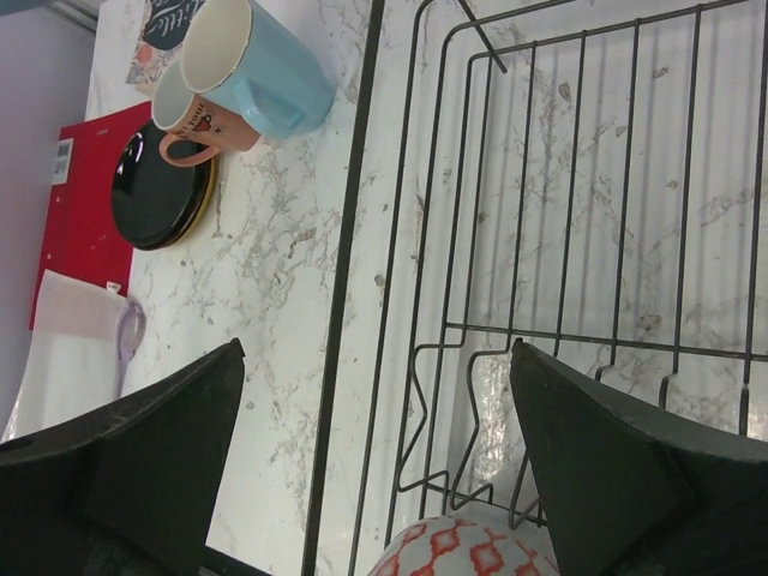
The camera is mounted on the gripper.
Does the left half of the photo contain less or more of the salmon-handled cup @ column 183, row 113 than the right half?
More.
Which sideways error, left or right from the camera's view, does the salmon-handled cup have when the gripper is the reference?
Left.
